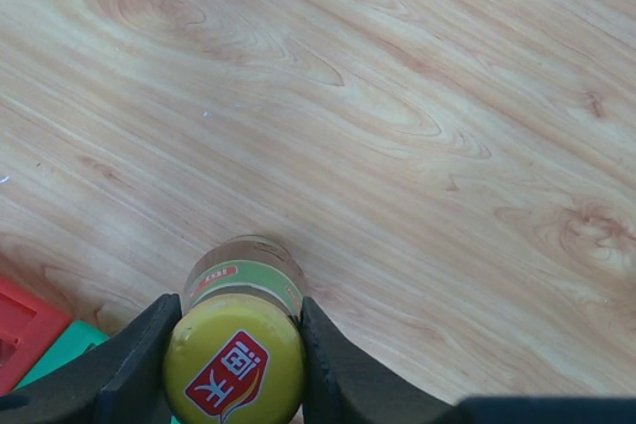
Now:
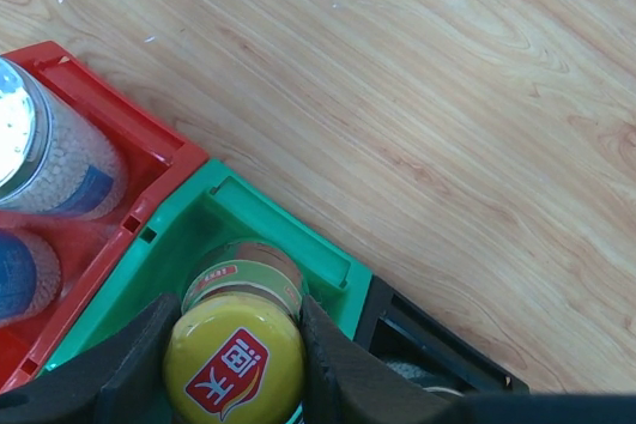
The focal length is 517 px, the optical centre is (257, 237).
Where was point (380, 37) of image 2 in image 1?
[262, 144]
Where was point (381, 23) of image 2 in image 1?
[261, 127]
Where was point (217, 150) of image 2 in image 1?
[91, 295]
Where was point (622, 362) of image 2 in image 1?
out of view
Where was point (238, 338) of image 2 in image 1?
moved
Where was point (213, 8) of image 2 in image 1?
[69, 136]
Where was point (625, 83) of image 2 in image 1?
[561, 161]
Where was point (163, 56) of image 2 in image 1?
[21, 197]
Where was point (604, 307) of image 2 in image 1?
out of view
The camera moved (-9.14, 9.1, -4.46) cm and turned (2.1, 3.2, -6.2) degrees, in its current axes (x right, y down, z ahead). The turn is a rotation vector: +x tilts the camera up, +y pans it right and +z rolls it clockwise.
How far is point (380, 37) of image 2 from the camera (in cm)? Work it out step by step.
In image 1: (262, 144)
Lens distortion: small
Corrected for the turn = (262, 144) rotated by (-2.1, -3.2, 6.2) degrees = (242, 163)
Disparity in x = 242 - 380 = -138 px
Pixels from centre = 242 - 257 = -15 px
Depth = (focal length · move right - pixels from centre · move ahead) / disparity = (517 · (-9.14) - (-15) · (-4.46)) / (-138) = (-4725.38 - 66.9) / (-138) = -4792.28 / (-138) = 34.7 cm
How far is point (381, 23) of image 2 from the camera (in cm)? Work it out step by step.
In image 1: (261, 127)
Lens distortion: small
Corrected for the turn = (261, 127) rotated by (-2.1, -3.2, 6.2) degrees = (243, 146)
Disparity in x = 243 - 381 = -138 px
Pixels from centre = 243 - 257 = -14 px
Depth = (focal length · move right - pixels from centre · move ahead) / disparity = (517 · (-9.14) - (-14) · (-4.46)) / (-138) = (-4725.38 - 62.44) / (-138) = -4787.82 / (-138) = 34.7 cm
